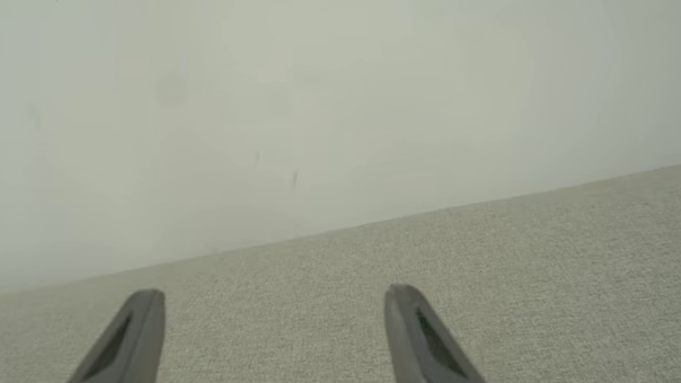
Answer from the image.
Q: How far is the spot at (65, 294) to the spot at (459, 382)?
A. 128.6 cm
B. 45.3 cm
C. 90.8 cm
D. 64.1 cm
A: B.
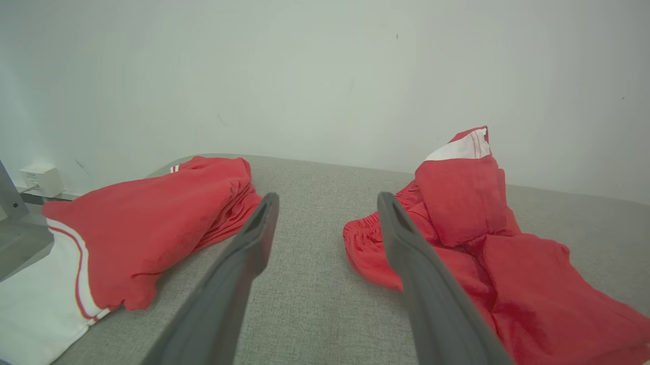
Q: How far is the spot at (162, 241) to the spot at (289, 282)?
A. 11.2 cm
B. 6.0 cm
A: A.
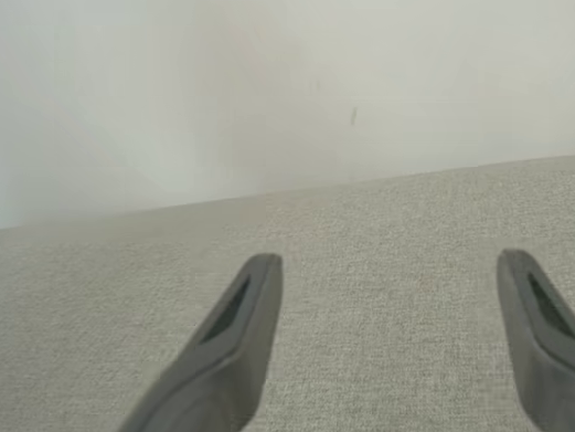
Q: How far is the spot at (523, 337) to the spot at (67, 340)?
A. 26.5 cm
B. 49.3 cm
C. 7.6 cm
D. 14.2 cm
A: A.
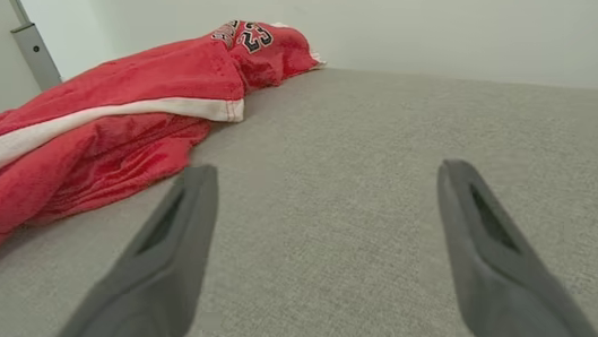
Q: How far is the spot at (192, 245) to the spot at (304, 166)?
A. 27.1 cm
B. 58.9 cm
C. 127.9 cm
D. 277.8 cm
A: A.
